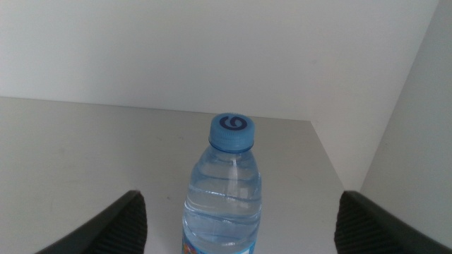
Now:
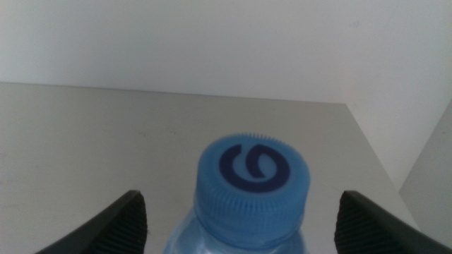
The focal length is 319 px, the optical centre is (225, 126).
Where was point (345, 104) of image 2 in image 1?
[310, 122]
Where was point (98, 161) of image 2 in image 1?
[133, 155]
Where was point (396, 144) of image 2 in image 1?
[352, 155]
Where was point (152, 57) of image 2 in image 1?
[169, 85]
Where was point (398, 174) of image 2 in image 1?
[356, 180]
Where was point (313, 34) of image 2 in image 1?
[284, 71]
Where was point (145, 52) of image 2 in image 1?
[164, 81]
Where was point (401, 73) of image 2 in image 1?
[349, 100]
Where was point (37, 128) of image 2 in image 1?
[87, 133]
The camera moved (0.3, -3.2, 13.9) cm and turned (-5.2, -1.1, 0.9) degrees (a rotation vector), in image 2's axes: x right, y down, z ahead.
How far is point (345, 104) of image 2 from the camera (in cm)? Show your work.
Same point in image 1: (310, 122)
Lens distortion: small
Corrected for the turn = (310, 122) rotated by (5.2, 1.1, -0.9) degrees = (317, 91)
Parallax in x = 317 - 345 = -28 px
Pixels from centre = 317 - 225 = 92 px
Depth = (focal length * move right - pixels from centre * move ahead) / parallax = (319 * 0.3 - 92 * 13.9) / (-28) = (95.7 - 1278.8) / (-28) = -1183.1 / (-28) = 42.3 cm
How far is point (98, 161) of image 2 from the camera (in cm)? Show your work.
Same point in image 1: (133, 155)
Lens distortion: small
Corrected for the turn = (133, 155) rotated by (5.2, 1.1, -0.9) degrees = (140, 127)
Parallax in x = 140 - 98 = 42 px
Pixels from centre = 140 - 225 = -85 px
Depth = (focal length * move right - pixels from centre * move ahead) / parallax = (319 * 0.3 - (-85) * 13.9) / 42 = (95.7 - (-1181.5)) / 42 = 1277.2 / 42 = 30.4 cm
